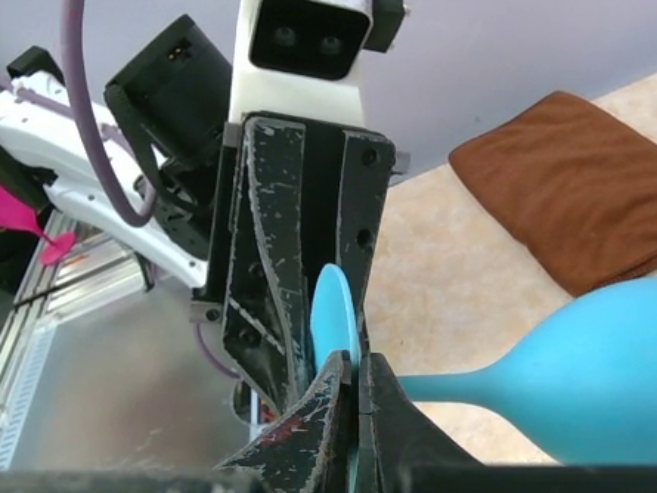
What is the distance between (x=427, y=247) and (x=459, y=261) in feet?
0.162

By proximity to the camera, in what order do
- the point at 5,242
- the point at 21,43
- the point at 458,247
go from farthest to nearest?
the point at 5,242
the point at 21,43
the point at 458,247

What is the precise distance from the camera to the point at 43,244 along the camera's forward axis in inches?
42.81

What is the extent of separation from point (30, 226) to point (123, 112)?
0.821 meters

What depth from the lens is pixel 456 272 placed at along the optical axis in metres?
0.601

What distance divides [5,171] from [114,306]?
36.3cm

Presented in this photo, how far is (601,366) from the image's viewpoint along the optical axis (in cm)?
16.2

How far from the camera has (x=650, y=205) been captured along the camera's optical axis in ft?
1.719

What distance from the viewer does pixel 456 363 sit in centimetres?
52.4

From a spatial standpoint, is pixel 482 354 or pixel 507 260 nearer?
pixel 482 354

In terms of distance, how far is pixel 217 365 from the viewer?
2.165 feet

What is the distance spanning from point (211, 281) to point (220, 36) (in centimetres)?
49.8

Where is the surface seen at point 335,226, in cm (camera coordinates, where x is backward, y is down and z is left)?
(-23.2, -0.8, -0.3)

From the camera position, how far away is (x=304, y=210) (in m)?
0.235

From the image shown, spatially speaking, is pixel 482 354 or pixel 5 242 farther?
pixel 5 242

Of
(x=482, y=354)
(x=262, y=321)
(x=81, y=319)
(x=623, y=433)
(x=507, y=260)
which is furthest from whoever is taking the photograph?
(x=81, y=319)

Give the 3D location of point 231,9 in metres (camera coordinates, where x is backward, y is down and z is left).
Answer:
(-0.659, -0.260, 0.106)

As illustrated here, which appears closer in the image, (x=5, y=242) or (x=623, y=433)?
(x=623, y=433)

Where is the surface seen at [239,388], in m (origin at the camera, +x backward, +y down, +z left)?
(-0.623, 0.153, 0.094)

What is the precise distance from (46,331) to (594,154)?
788 millimetres

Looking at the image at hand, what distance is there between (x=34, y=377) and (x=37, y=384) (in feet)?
0.066

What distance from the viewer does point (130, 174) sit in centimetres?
41.1

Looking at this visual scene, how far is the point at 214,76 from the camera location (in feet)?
0.965
